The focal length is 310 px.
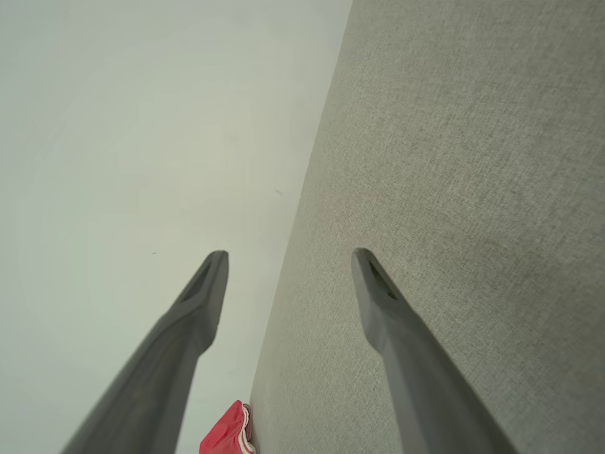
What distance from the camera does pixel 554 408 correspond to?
4.35 inches

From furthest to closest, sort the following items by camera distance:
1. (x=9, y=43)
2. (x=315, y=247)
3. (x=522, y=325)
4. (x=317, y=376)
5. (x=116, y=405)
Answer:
(x=9, y=43), (x=315, y=247), (x=317, y=376), (x=522, y=325), (x=116, y=405)

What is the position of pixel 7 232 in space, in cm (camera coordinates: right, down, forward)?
(-60.5, 1.1, 61.2)

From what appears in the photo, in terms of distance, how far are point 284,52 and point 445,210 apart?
497 millimetres

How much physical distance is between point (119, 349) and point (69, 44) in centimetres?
70.4

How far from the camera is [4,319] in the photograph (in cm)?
70.1

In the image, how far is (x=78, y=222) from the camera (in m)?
0.628

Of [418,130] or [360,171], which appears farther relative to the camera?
[360,171]

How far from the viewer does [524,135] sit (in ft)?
0.443

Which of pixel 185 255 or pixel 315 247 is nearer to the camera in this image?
pixel 315 247

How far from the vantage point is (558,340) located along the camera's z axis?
0.369 feet

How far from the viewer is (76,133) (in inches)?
21.89

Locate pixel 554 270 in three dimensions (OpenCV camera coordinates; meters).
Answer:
(0.099, 0.017, 0.118)

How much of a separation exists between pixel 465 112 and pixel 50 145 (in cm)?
67.3

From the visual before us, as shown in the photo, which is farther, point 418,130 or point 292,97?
point 292,97

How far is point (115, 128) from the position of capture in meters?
0.565

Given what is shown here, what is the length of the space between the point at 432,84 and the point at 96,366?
40.10 inches

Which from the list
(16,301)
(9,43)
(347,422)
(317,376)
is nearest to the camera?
(347,422)

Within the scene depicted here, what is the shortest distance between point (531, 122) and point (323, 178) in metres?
0.231

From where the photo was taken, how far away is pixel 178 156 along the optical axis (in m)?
0.604

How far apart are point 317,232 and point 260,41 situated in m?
0.390

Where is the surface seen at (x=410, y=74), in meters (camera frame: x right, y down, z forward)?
(0.074, -0.103, 0.217)

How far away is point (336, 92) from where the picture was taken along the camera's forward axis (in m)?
0.360
